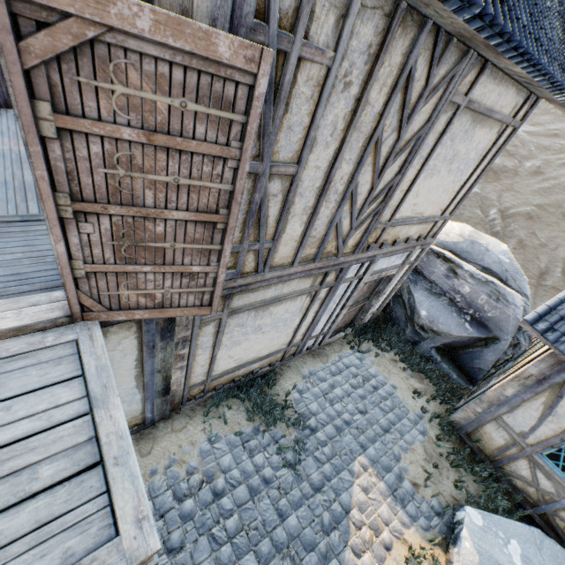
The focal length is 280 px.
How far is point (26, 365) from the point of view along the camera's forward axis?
2.09m

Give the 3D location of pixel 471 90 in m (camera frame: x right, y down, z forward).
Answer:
(2.27, -2.30, 3.39)

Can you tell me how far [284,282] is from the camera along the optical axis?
4.10 m

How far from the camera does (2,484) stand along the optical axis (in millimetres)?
1607

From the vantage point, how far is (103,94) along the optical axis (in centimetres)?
144

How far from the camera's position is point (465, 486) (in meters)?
5.32

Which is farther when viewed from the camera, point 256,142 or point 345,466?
point 345,466

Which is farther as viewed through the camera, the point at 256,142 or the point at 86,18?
the point at 256,142

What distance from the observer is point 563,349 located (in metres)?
4.29

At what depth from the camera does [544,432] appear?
5066mm

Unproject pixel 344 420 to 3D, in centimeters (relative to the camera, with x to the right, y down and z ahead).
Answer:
(128, 284, 581)

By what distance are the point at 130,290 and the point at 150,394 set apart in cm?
232

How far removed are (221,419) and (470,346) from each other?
6573 millimetres

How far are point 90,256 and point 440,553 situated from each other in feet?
21.6

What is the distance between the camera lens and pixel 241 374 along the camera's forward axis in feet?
18.2

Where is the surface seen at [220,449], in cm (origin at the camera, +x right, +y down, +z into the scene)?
(-105, 282, 477)

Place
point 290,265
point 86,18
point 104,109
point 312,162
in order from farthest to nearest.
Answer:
point 290,265, point 312,162, point 104,109, point 86,18

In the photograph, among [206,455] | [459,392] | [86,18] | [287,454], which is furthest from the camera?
[459,392]

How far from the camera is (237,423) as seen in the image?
5.16m

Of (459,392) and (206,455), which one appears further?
(459,392)

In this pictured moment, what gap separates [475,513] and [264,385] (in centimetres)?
434

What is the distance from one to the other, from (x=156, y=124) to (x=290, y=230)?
1964mm

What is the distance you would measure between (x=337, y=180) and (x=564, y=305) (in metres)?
4.33
